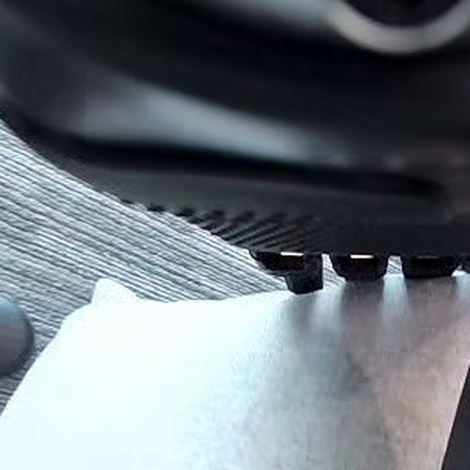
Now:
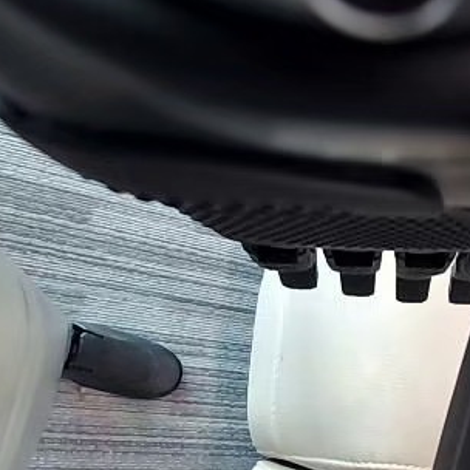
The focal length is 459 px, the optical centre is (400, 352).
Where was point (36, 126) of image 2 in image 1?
on the gripper
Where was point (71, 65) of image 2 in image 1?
on the gripper
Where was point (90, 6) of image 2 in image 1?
on the gripper
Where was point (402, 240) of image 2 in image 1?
on the gripper
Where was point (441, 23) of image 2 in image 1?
on the gripper
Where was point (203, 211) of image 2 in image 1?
on the gripper
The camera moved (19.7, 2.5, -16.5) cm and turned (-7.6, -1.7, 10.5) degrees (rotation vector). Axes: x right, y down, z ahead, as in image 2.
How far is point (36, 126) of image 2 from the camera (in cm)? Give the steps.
Match in image 1: it moves with the camera, so can't triangulate
Depth by eye ≈ 5.0 cm
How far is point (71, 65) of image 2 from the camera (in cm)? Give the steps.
Match in image 1: it moves with the camera, so can't triangulate
Depth by eye ≈ 4.4 cm
